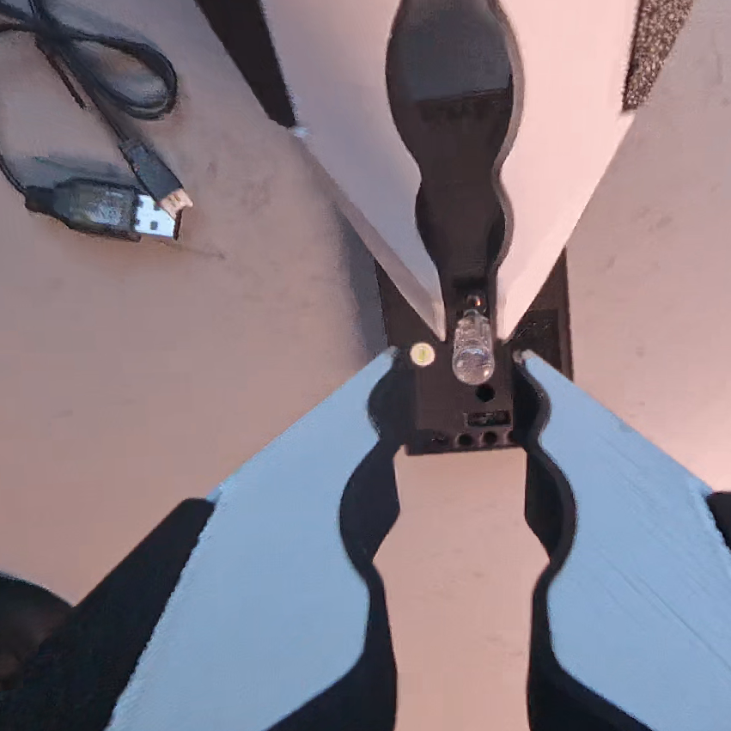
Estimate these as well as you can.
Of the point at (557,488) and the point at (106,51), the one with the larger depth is the point at (106,51).
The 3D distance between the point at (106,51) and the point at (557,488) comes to 20.6 cm.
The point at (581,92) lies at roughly 12.4 cm from the camera.
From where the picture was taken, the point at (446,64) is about 21.3 cm away.
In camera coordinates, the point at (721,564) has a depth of 7.6 cm.
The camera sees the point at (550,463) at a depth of 9.7 cm.
